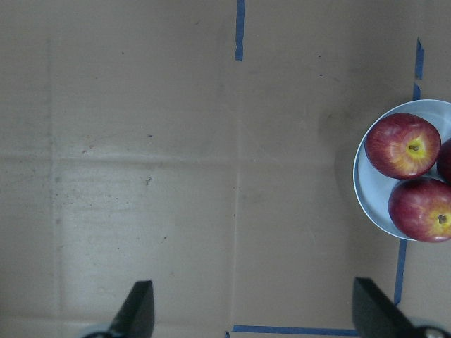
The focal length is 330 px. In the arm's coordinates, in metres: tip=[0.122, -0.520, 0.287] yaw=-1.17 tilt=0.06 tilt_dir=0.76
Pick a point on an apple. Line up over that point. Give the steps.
Apple: at (403, 144)
Going straight down, the gripper lands at: (241, 203)
Gap right in the image ≈ 0.180 m
Gap up in the image ≈ 0.076 m
Image right, in the arm's axes = (cos(yaw), sin(yaw)) = (cos(-1.17), sin(-1.17)) = (0.390, -0.921)
Image up, in the arm's axes = (-sin(yaw), cos(yaw)) = (0.921, 0.390)
Move = gap right · image right + gap up · image up = 0.180 · (0.390, -0.921) + 0.076 · (0.921, 0.390) = (0.140, -0.136) m
New position = tip + move = (0.122, -0.520) + (0.140, -0.136) = (0.262, -0.656) m
Distance to move = √(0.140² + (-0.136)²) = 0.195 m
Already lined up (within 0.02 m)? 0.195 ≥ 0.02, so no
